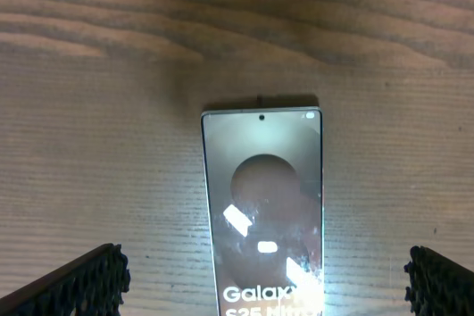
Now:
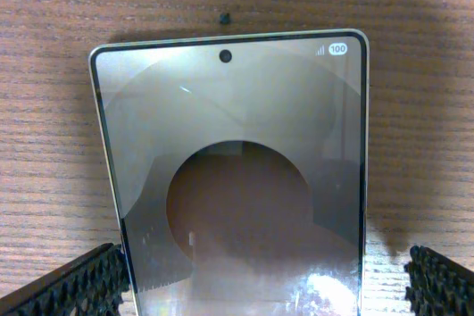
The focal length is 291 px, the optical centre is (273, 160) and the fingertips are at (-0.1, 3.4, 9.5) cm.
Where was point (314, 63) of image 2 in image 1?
[300, 121]
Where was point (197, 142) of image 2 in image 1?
[247, 154]
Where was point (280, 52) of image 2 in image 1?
[285, 116]
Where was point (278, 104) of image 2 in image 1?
[283, 138]
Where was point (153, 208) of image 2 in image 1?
[224, 184]
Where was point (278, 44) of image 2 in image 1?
[284, 113]
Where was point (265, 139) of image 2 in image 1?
[278, 153]
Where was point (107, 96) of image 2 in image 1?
[207, 135]
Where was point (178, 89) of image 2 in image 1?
[239, 132]
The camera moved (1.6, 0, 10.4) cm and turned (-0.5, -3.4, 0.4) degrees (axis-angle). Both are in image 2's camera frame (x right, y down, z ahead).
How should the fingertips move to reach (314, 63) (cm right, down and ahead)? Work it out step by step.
In image 1: (300, 121)
Lens distortion: small
With the camera's turn undone = (300, 121) rotated by (0.5, 3.4, -0.4) degrees = (317, 118)
Shift in y = 118 - 63 = 55 px
Pixels from centre = 118 - 160 = -42 px
Depth = (focal length · move down - pixels from centre · move ahead) / shift = (291 · 0 - (-42) · 10.4) / 55 = (0 - (-436.8)) / 55 = 436.8 / 55 = 7.9 cm
Right of the camera = (x - centre x) · depth / focal length = (314 - 273) · 7.9 / 291 = 1.1 cm
Down from the camera = (y - centre y) · depth / focal length = (63 - 160) · 7.9 / 291 = -2.6 cm
Offset = (right, down, depth) - fingertips = (1.1, -2.6, 7.9) - (-0.1, 3.4, 9.5) = (1.2, -6.0, -1.6) cm
Between the fingers? no
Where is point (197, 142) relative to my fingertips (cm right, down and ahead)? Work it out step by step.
In image 1: (247, 154)
Lens distortion: small
With the camera's turn undone = (247, 154) rotated by (0.5, 3.4, -0.4) degrees = (264, 152)
Shift in x = 264 - 197 = 67 px
Pixels from centre = 264 - 273 = -9 px
Depth = (focal length · move right - pixels from centre · move ahead) / shift = (291 · 1.6 - (-9) · 10.4) / 67 = (465.6 - (-93.6)) / 67 = 559.2 / 67 = 8.3 cm
Right of the camera = (x - centre x) · depth / focal length = (197 - 273) · 8.3 / 291 = -2.2 cm
Down from the camera = (y - centre y) · depth / focal length = (142 - 160) · 8.3 / 291 = -0.5 cm
Offset = (right, down, depth) - fingertips = (-2.2, -0.5, 8.3) - (-0.1, 3.4, 9.5) = (-2.1, -3.9, -1.2) cm
Between the fingers? no
